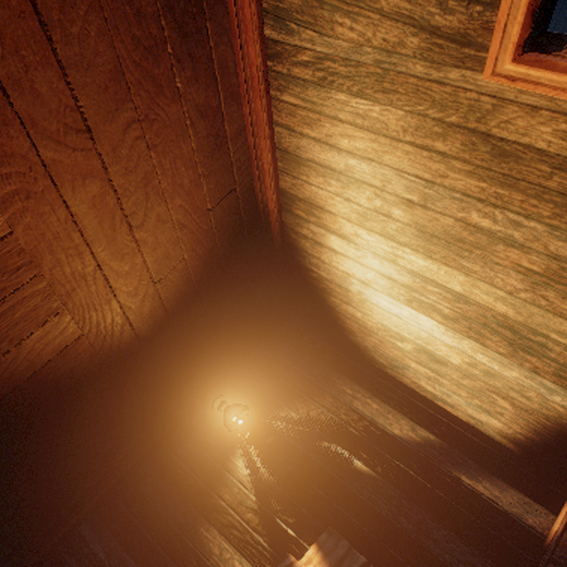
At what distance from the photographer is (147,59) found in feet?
8.92

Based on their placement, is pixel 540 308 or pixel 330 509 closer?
pixel 540 308

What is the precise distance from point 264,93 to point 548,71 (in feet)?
5.82

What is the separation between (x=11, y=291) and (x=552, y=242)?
3.03m

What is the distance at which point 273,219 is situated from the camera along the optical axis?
4176 mm

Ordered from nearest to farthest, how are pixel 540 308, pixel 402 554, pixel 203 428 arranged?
pixel 540 308, pixel 402 554, pixel 203 428

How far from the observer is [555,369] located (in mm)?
3289

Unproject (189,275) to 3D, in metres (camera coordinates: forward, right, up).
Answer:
(3.90, -0.78, 0.06)

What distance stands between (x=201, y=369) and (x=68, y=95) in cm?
296

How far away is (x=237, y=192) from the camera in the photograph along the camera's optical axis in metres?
3.91

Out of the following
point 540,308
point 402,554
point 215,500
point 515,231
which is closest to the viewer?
point 515,231

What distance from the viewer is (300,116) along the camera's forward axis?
3.33 m

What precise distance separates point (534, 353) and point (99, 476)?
11.9ft

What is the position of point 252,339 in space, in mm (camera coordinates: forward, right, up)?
(5032, -342, -599)

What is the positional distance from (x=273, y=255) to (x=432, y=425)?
2111 mm

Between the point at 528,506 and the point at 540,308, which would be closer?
the point at 540,308

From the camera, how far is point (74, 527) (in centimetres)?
388

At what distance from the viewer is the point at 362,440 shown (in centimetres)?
432

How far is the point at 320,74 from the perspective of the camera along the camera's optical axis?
3.00 m

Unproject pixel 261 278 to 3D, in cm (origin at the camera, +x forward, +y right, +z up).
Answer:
(484, -24, 5)

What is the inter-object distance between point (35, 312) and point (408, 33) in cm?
262

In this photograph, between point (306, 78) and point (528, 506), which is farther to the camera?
point (528, 506)

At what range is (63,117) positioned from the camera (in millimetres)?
2471
